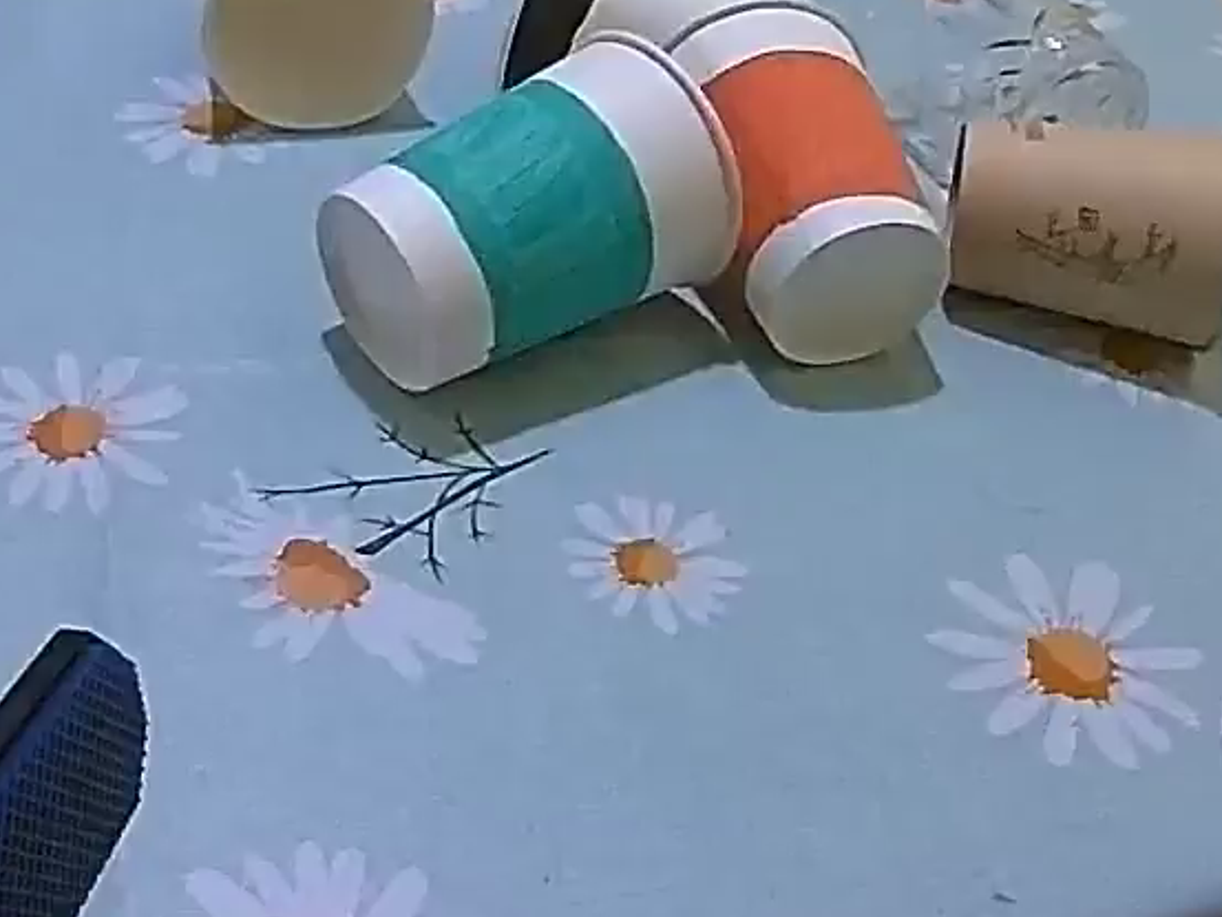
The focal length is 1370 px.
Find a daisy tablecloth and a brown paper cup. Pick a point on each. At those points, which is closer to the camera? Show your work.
Daisy tablecloth: at (162, 622), depth ≈ 27.1 cm
Brown paper cup: at (1101, 237), depth ≈ 38.7 cm
Compare the depths: 27.1 < 38.7
Closer: daisy tablecloth
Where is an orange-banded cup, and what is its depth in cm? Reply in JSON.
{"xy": [820, 191], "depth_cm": 35.8}
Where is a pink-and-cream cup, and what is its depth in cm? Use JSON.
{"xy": [312, 16], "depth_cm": 41.5}
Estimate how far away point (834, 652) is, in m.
0.300
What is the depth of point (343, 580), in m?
0.292
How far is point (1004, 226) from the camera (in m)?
0.394
